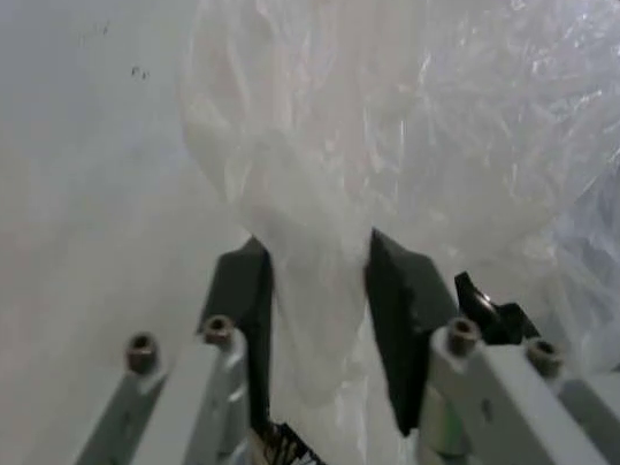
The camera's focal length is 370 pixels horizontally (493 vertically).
**Question:** Could you estimate how far the point at (189, 1) is from the camera in inches? Just the number.
**Answer:** 13.6

**Question:** I need to know if the point at (51, 391) is closer than 6.8 inches to the camera. Answer yes or no.
**Answer:** No

**Question:** Estimate the camera's range to the point at (48, 152). (Unit: inches) Just the number.
**Answer:** 12.0

**Question:** Estimate the distance from the camera to the point at (51, 402). (Unit: inches) Just the number.
**Answer:** 16.5

**Question:** Camera distance of the point at (40, 100) in inches? Just the number.
**Answer:** 11.2

**Question:** What's the distance to the point at (109, 221) from the camera position in inches? Just the number.
**Answer:** 14.8

